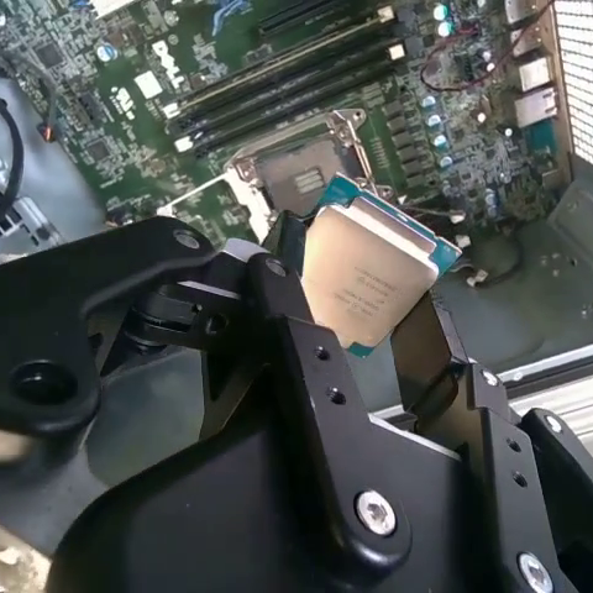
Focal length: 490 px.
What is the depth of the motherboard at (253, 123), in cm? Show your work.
True span ≈ 32.5 cm
Edge pixels: (46, 123), (552, 123)
Span in the image = 552 - 46 = 506 px
Depth = focal length * true span / span in the image = 490 * 32.5 / 506 = 31.5 cm
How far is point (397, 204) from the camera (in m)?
0.352
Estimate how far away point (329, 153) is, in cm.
33.0
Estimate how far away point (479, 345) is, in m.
0.279
